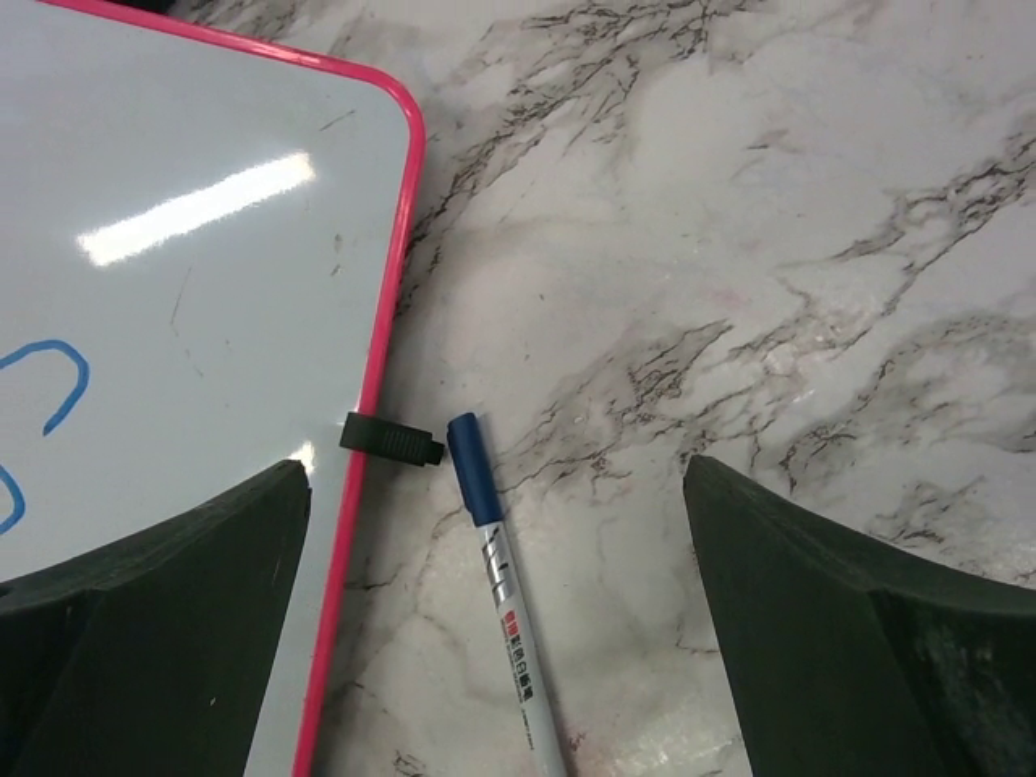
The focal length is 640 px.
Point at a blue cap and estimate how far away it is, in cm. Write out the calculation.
Position in the image: (465, 444)
Edge pixels: (458, 417), (487, 523)
Apparent size = √((487 - 458)² + (523 - 417)²) = 110 px
True size ≈ 4.1 cm
Depth = focal length · true size / apparent size = 640 · 4.1 / 110 = 23.9 cm
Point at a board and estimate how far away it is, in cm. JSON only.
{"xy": [211, 186], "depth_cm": 22.6}
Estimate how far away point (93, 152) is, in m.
0.220
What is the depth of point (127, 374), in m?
0.220
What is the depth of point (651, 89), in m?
0.242
